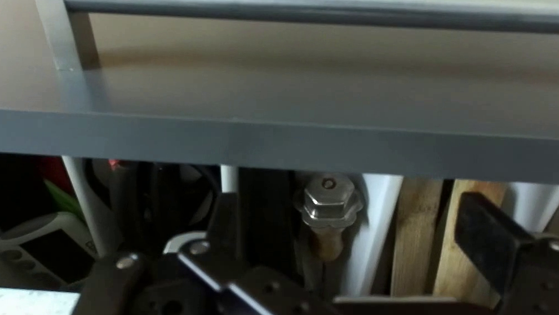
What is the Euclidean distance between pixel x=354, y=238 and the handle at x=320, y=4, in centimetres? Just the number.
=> 18.0
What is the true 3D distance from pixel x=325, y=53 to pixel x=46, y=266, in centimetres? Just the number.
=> 26.9
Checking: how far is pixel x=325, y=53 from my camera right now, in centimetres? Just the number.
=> 17.4
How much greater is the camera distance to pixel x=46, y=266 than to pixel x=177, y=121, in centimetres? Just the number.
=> 16.8
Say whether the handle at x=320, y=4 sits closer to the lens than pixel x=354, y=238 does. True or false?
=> true
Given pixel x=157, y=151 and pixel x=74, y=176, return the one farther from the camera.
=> pixel x=74, y=176
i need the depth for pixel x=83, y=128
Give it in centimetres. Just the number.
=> 14.0
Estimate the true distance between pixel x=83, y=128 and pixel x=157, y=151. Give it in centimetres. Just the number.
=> 2.7
